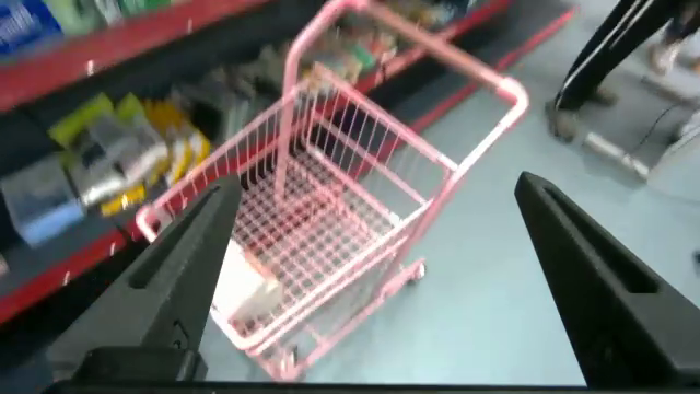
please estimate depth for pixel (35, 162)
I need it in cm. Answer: 88.0 centimetres from the camera.
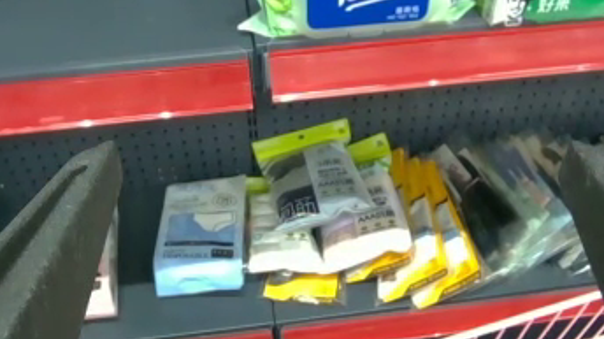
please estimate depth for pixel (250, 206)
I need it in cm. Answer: 85.0 centimetres from the camera.
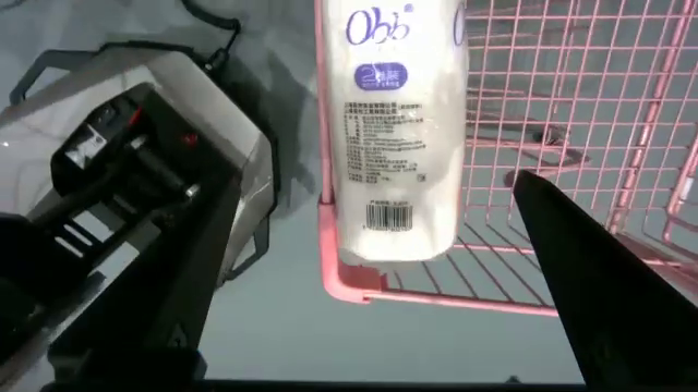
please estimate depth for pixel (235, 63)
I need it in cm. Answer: 84.2 centimetres from the camera.
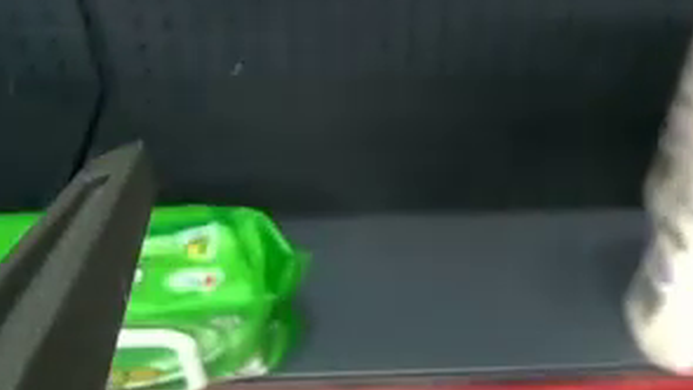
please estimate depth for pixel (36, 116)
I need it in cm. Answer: 63.6 centimetres from the camera.
